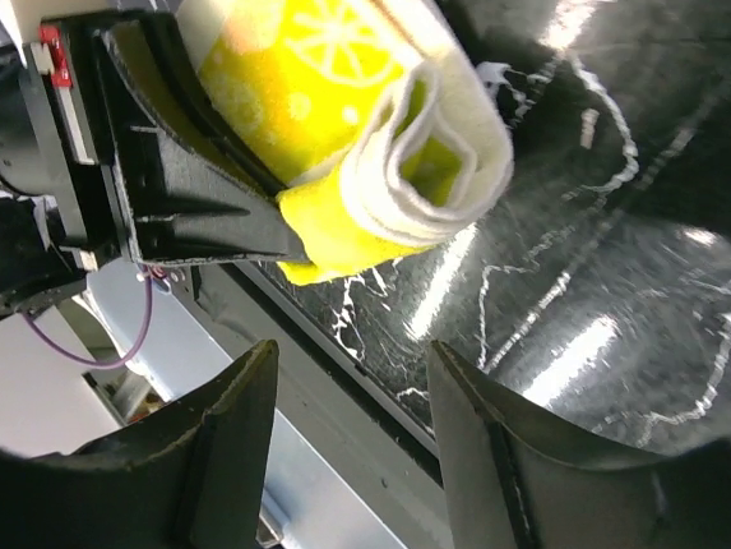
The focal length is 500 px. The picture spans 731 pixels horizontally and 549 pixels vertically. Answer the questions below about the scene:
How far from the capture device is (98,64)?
0.588ft

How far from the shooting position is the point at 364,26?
169 mm

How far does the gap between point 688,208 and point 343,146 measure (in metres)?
0.119

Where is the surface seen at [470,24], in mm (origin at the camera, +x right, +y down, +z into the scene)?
(33, -78, 157)

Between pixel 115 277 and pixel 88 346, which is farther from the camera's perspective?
pixel 88 346

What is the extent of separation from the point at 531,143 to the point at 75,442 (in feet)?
7.767

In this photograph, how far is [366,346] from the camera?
296 millimetres

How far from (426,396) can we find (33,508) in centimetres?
24.8

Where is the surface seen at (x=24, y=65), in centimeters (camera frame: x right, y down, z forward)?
(-12.3, -7.5, 17.8)

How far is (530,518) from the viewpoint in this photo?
0.206 ft

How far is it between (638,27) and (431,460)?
10.20 inches

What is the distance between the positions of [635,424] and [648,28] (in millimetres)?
136

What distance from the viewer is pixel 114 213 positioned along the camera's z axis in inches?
8.32

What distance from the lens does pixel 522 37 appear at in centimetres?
14.8

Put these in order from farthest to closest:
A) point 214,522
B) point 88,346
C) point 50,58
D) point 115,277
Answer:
point 88,346 > point 115,277 > point 50,58 > point 214,522

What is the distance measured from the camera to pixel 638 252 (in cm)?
15.5

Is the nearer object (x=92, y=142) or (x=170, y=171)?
(x=92, y=142)

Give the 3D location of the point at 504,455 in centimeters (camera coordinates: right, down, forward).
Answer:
(2.1, 2.7, 7.3)

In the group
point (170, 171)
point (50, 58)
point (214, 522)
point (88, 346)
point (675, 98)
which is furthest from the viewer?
point (88, 346)

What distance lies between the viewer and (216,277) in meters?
0.405

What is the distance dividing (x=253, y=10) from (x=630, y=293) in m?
0.171

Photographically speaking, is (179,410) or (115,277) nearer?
(179,410)

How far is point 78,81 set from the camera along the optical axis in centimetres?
17.6
